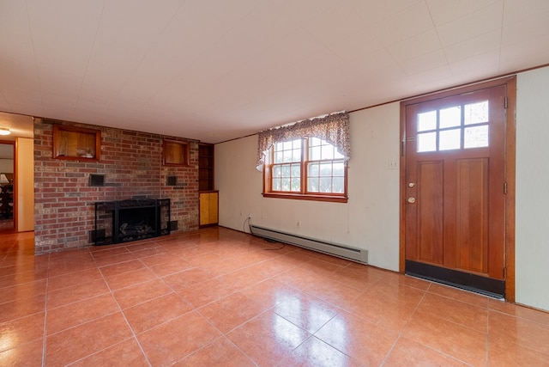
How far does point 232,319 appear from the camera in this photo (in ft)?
6.69

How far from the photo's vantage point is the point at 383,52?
1.97 meters

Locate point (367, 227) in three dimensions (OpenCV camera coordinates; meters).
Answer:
(1.39, 0.65, 3.39)

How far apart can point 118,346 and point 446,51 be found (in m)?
3.52

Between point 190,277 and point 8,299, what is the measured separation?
1764 millimetres

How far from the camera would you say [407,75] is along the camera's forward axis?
2379mm

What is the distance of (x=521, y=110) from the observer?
2303 millimetres

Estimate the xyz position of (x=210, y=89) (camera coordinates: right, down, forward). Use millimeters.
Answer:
(-778, -1139, 2773)

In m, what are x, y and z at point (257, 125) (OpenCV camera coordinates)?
(-0.33, -1.14, 4.46)

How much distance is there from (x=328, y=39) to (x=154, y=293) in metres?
3.00

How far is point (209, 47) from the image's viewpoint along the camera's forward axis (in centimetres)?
190

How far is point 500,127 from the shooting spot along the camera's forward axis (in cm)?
242

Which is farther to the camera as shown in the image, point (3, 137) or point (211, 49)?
point (3, 137)

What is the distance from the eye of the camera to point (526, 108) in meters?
2.28

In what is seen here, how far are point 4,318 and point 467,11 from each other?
4.37 metres

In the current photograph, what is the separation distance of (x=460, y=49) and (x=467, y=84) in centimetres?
92

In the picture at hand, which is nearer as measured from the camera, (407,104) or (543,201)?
(543,201)

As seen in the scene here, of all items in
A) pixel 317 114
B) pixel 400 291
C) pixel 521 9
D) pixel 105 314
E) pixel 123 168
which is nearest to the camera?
pixel 521 9

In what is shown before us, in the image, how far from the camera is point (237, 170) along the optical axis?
19.0ft

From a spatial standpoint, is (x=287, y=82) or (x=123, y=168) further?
(x=123, y=168)

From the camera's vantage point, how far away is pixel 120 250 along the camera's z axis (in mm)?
4090

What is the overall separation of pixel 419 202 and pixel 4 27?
14.0 feet

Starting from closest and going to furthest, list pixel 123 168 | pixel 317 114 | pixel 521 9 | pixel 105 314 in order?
pixel 521 9
pixel 105 314
pixel 317 114
pixel 123 168
